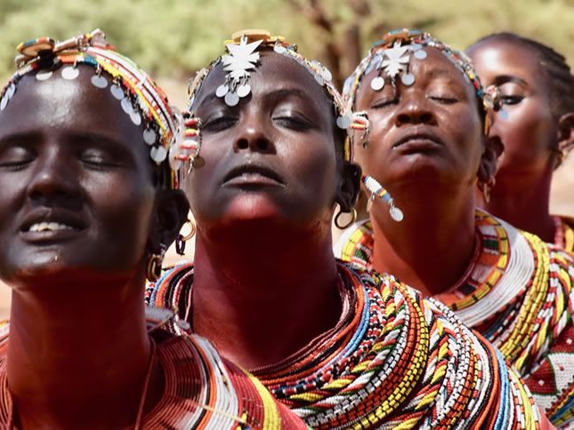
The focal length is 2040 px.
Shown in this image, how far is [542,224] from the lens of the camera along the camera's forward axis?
32.4 ft

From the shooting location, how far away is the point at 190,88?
6.41 m

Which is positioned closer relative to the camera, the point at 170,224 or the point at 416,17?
the point at 170,224

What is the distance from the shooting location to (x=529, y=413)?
592 centimetres

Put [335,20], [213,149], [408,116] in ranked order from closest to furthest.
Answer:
[213,149] → [408,116] → [335,20]

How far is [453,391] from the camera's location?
577 centimetres

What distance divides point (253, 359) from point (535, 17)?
3661 centimetres

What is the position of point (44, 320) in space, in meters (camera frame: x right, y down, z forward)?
(-0.51, 0.22, 4.29)

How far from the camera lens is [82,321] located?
4.32 meters

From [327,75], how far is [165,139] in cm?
165

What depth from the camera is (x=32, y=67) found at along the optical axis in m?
4.52

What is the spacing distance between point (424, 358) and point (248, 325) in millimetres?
534

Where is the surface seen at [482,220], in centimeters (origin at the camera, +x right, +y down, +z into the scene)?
(79, 2, 821)

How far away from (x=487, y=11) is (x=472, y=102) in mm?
34385

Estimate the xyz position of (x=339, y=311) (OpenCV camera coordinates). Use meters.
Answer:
(0.16, 0.29, 6.18)

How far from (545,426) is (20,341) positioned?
7.03ft

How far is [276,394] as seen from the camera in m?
5.59

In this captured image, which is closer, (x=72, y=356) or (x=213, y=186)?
(x=72, y=356)

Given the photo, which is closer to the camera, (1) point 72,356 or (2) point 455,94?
(1) point 72,356

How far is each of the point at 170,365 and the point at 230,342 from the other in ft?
4.21

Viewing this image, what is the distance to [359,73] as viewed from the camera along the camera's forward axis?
26.2ft

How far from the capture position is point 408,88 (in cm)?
754

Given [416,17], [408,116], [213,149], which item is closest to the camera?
[213,149]
